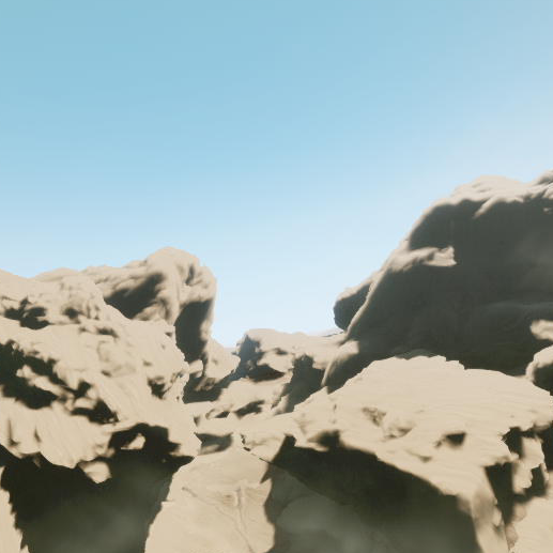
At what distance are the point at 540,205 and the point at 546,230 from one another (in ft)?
18.9

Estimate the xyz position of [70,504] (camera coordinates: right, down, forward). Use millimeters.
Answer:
(-22855, 25296, 34760)

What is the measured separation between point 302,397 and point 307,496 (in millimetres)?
27824

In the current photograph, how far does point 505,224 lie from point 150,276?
71.8 m

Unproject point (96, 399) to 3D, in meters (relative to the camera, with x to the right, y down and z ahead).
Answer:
(-23.37, 16.12, 41.99)

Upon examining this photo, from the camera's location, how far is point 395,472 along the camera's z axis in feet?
109

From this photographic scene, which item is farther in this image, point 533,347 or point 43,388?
point 533,347

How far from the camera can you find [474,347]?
56380 millimetres

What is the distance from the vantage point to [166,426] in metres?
39.3

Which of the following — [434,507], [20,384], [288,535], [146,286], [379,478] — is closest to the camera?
[434,507]

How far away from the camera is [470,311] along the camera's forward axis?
205 feet

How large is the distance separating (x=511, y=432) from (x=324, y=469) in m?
19.9

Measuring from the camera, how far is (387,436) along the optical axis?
37045 millimetres

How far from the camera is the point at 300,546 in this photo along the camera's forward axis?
44349 mm

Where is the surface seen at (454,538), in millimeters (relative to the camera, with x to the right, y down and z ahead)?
(14634, 21842, 27654)

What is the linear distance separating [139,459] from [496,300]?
62751 millimetres

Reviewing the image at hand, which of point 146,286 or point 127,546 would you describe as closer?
point 127,546

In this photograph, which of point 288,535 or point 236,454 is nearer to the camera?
point 288,535

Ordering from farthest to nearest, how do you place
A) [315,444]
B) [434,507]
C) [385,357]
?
[385,357] > [315,444] > [434,507]

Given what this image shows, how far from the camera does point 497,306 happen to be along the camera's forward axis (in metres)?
59.0

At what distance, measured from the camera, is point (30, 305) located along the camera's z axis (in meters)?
53.4

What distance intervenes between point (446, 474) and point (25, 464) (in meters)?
43.6

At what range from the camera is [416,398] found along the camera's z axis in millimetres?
41895
